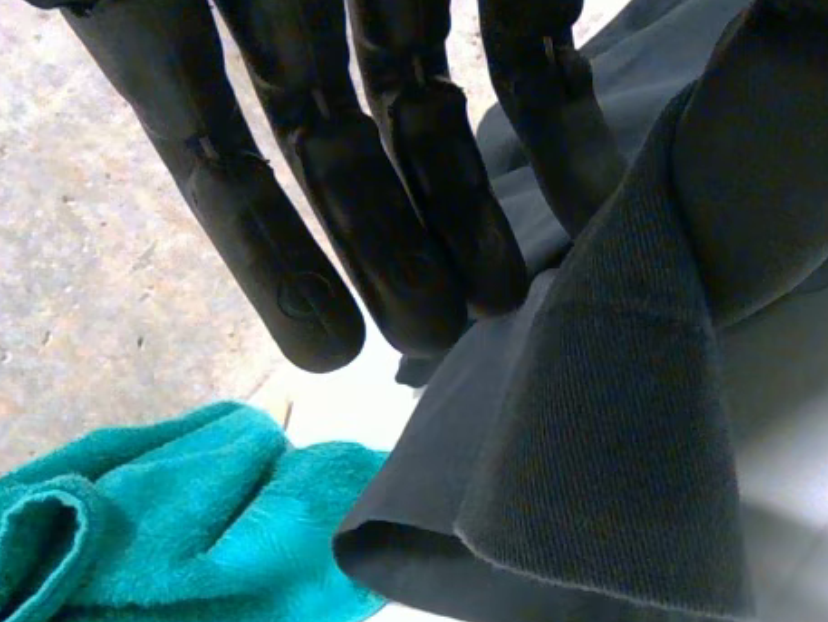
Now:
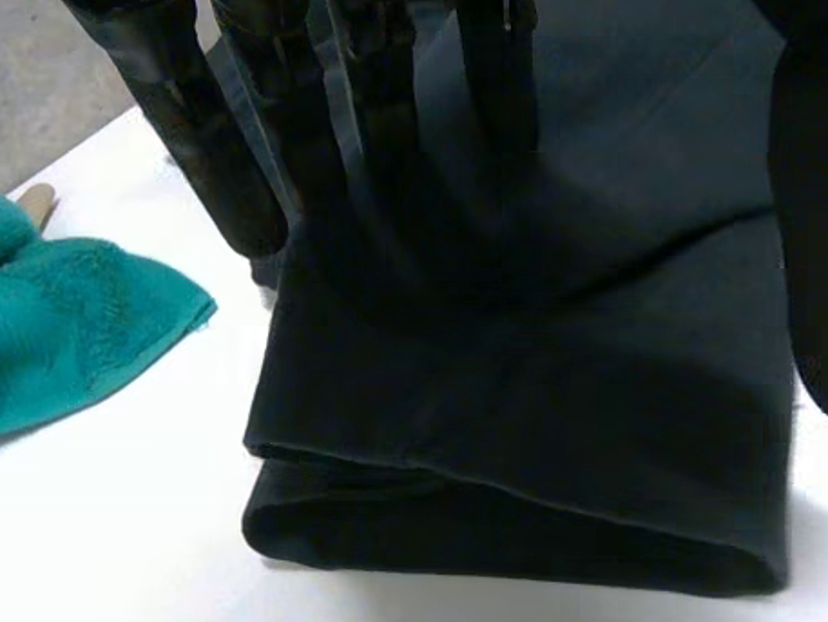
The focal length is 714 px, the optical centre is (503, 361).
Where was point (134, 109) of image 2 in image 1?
hidden
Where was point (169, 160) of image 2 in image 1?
[389, 346]
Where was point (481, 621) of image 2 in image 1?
out of view
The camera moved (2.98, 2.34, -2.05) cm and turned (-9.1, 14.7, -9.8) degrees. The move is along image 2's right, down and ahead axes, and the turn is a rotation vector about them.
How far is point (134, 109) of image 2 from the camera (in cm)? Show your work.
Match in image 1: hidden, so can't triangulate
Depth by eye ≈ 59.1 cm
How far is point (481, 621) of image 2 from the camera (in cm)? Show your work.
Match in image 1: out of view, so can't triangulate
Depth by eye ≈ 15.9 cm
